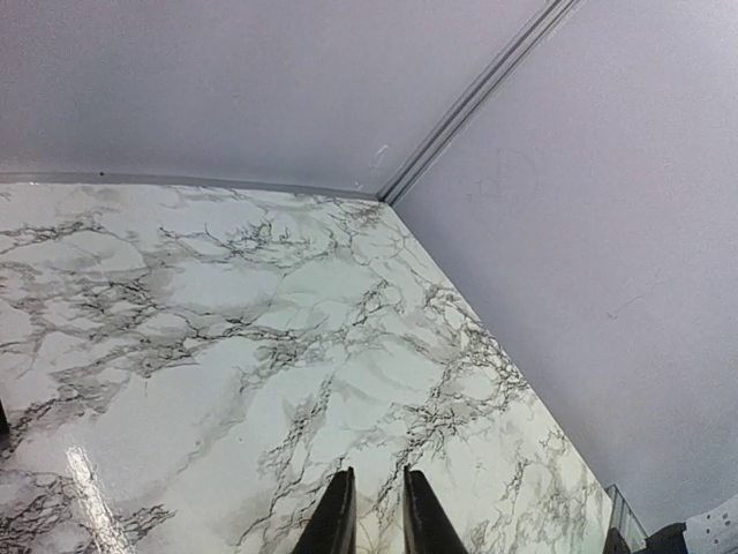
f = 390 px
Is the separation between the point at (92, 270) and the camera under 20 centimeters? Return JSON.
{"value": false}
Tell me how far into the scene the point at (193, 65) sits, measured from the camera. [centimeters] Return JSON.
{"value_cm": 32.5}
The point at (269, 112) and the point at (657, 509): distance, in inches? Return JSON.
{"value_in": 36.4}
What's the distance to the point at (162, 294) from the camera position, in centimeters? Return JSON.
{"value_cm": 30.1}
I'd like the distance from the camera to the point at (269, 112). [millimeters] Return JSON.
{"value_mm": 443}
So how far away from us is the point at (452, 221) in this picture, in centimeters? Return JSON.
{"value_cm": 71.9}
